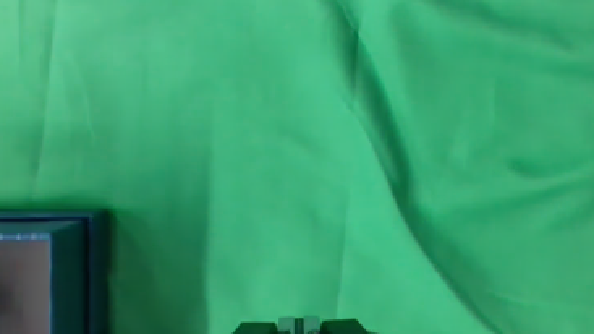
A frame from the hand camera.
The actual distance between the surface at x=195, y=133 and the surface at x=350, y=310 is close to 13.6 cm.
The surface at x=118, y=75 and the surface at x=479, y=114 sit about 21.0 cm from each other.
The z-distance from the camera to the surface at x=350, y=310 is 42.6 cm.
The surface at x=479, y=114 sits 41.9 cm from the camera.
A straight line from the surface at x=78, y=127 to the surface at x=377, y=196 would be 17.7 cm long.
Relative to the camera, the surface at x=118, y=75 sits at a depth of 42.3 cm.
